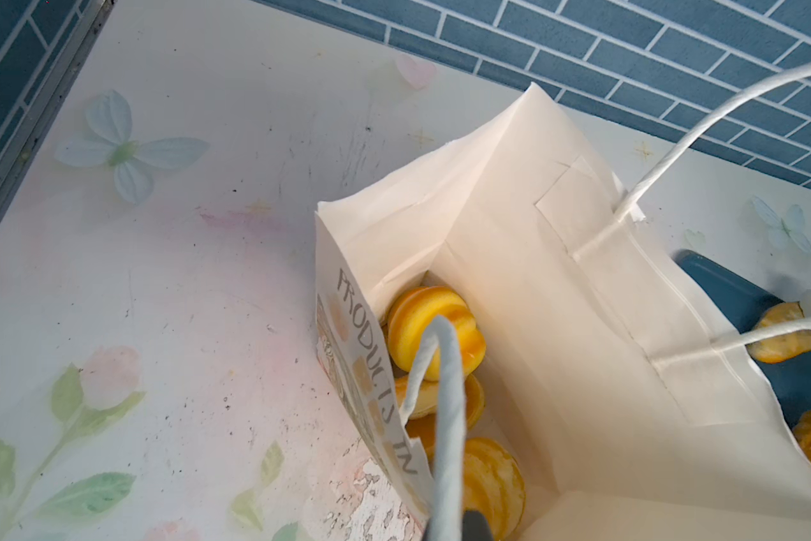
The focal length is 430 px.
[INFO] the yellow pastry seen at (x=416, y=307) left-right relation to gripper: left
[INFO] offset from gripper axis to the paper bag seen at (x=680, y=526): 11.3cm to the right, 10.6cm down
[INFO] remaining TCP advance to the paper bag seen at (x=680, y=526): 7.5cm
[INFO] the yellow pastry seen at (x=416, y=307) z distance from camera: 32.0cm
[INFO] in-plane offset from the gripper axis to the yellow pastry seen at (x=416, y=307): 2.5cm to the left, 7.2cm down
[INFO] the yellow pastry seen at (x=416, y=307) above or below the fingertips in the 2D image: above
